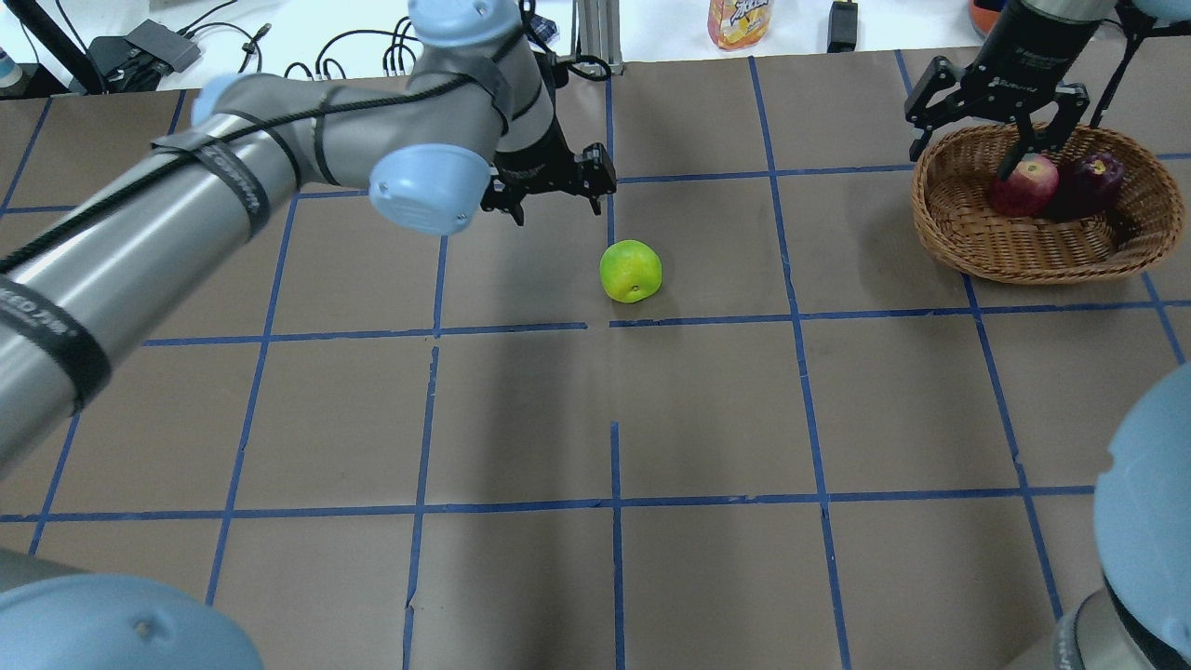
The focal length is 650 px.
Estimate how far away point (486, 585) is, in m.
0.755
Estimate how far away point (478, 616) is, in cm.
74.2
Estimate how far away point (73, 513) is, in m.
0.816
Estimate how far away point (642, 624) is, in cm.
72.3
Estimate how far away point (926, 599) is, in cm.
72.3
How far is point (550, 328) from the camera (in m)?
0.886
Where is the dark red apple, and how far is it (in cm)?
(1090, 188), 83.4 cm
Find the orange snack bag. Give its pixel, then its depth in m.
(732, 24), 1.139 m
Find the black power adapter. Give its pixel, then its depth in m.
(842, 14), 1.184 m
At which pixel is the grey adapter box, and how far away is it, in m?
(176, 49), 1.231 m
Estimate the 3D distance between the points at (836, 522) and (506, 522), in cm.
39.2
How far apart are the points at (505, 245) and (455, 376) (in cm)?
21.0
